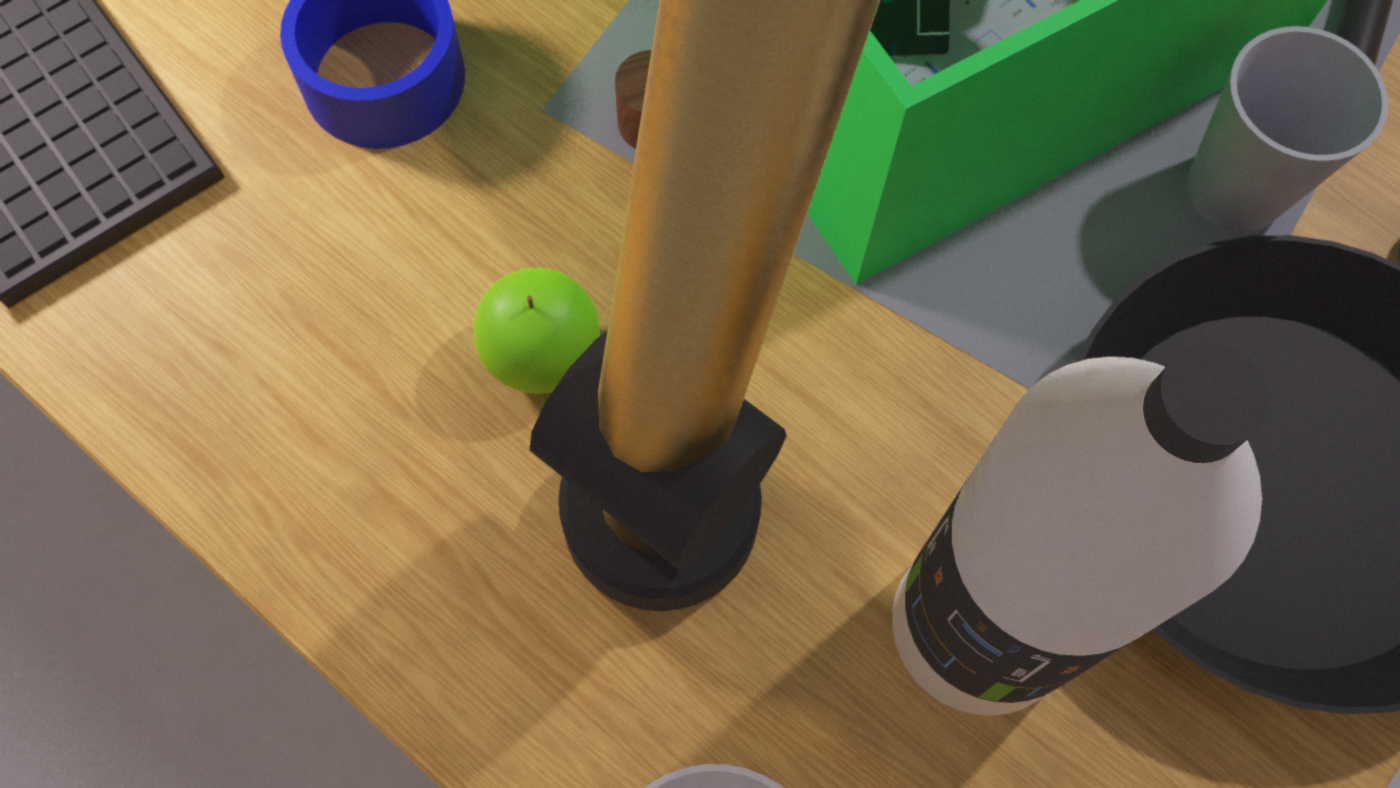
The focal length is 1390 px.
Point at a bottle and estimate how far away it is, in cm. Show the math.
Pixel: (1085, 526)
Edge pixels: (1013, 409), (1151, 629)
Size in the image = √((1151 − 1013)² + (629 − 409)²) = 260 px
Real size ≈ 8.7 cm
Distance from the camera = focal length × real size / size in the image = 1390 × 8.7 / 260 = 46.5 cm
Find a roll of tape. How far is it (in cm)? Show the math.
Pixel: (382, 106)
Edge pixels: (292, 74), (464, 74)
Size in the image = 464 − 292 = 172 px
Real size ≈ 9.1 cm
Distance from the camera = focal length × real size / size in the image = 1390 × 9.1 / 172 = 73.5 cm
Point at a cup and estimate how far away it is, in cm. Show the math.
Pixel: (1295, 110)
Edge pixels: (1231, 69), (1321, 182)
Size in the image = √((1321 − 1231)² + (182 − 69)²) = 144 px
Real size ≈ 7.3 cm
Distance from the camera = focal length × real size / size in the image = 1390 × 7.3 / 144 = 70.5 cm
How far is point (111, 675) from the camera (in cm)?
136.3
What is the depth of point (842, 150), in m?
0.666
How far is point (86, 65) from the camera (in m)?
0.761
